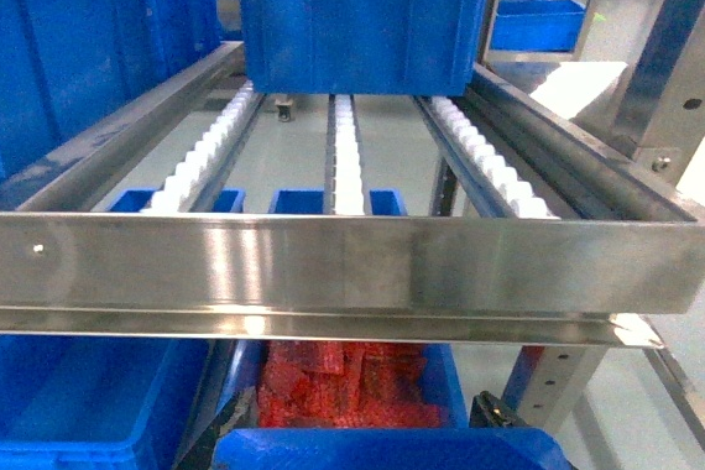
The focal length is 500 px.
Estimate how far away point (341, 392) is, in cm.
83.2
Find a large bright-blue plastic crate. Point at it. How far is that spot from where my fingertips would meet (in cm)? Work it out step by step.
Where the fingertips would meet: pixel (364, 416), depth: about 10.0 cm
Large bright-blue plastic crate: pixel (346, 43), depth: about 68.6 cm
Forward = object depth - fingertip depth = 68.6 - 10.0 = 58.6 cm
Right of the fingertips: about 2.6 cm
Down from the fingertips: about -38.2 cm
Straight-line distance = sqrt(forward^2 + right^2 + down^2) = sqrt(58.6^2 + 2.6^2 + (-38.2)^2) = 70.0 cm
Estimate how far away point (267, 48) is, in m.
0.70
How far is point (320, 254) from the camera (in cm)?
31.9
